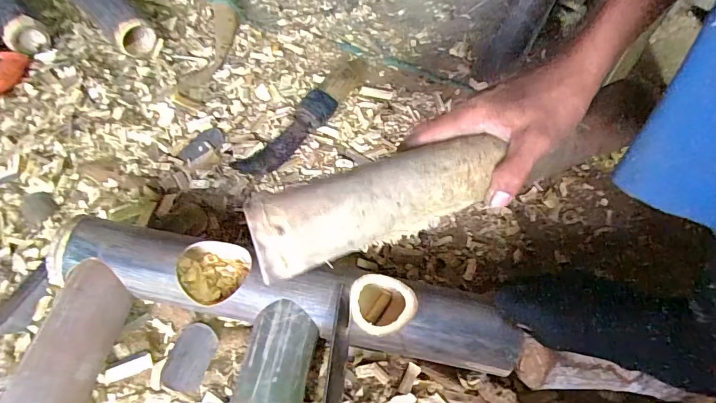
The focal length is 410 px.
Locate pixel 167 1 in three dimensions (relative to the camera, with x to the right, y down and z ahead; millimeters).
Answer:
(-368, -384, 787)

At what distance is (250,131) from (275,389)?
1.252 ft

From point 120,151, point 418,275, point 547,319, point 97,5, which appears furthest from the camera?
point 97,5

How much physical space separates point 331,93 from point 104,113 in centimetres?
35.0

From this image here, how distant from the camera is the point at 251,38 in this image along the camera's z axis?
2.416 ft

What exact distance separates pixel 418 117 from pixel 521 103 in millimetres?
342

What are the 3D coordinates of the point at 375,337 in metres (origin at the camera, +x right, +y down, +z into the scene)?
(0.018, 0.139, 0.423)

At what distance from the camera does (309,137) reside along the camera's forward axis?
24.52 inches

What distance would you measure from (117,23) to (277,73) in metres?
0.268

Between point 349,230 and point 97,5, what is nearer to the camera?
point 349,230

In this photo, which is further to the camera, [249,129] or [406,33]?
[406,33]

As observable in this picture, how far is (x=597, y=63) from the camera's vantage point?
1.060 ft

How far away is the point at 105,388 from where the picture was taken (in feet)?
1.413

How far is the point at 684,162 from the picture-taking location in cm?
25.3

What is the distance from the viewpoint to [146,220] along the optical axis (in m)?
0.526

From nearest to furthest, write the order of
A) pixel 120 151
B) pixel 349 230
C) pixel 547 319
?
pixel 349 230
pixel 547 319
pixel 120 151

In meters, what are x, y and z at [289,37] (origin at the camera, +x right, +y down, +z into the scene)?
(-0.124, -0.296, 0.743)

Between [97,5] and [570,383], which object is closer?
[570,383]

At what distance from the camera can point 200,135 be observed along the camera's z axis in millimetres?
612

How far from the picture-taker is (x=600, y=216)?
0.573m

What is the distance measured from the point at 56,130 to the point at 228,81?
0.261 meters

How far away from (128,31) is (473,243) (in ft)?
2.085

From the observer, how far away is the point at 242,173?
587 mm
